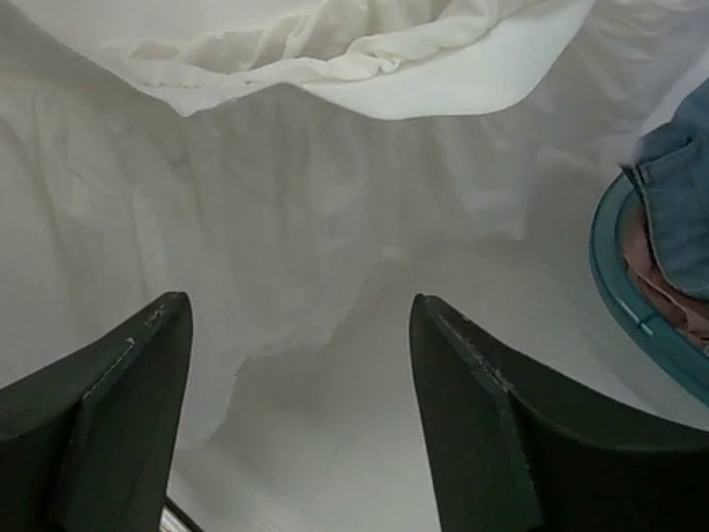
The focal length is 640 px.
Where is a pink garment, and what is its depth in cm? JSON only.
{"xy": [690, 317], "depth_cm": 39.8}
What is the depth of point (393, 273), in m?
0.534
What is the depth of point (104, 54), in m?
0.167
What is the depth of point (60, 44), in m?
0.162
